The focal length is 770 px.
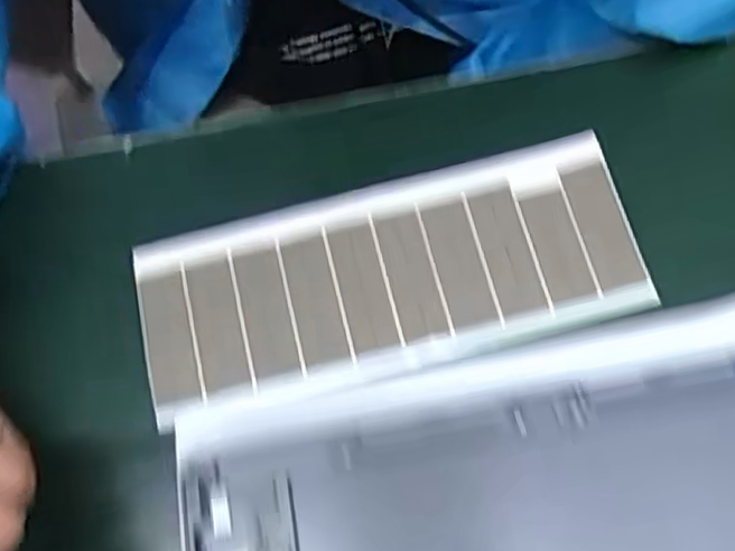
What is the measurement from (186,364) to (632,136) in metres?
0.272

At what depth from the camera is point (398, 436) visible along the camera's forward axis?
10.47 inches

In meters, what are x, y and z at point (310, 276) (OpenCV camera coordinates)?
(-0.025, 0.000, 0.345)

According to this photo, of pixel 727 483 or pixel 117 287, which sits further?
pixel 117 287

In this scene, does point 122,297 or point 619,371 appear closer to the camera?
point 619,371

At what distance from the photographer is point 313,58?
537 millimetres

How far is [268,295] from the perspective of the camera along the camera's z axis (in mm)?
344

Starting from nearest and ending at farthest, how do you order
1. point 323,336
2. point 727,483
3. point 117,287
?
1. point 727,483
2. point 323,336
3. point 117,287

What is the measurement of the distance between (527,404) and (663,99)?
23.8 centimetres

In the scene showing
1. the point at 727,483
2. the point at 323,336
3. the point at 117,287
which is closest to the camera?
the point at 727,483

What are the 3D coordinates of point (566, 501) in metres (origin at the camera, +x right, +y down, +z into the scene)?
(0.066, 0.075, 0.253)

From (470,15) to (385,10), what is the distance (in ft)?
0.193

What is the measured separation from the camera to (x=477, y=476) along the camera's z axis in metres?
0.259

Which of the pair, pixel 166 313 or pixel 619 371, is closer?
pixel 619 371

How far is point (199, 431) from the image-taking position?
27.7cm

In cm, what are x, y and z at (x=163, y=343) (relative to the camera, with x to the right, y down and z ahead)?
(-8.9, 3.0, 34.0)

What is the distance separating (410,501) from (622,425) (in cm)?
7.6

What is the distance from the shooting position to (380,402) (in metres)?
0.273

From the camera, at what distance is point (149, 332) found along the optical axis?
1.125 ft

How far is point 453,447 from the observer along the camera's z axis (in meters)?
0.262

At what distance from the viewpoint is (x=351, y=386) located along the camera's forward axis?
0.924 ft

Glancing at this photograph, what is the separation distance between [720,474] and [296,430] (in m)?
0.144
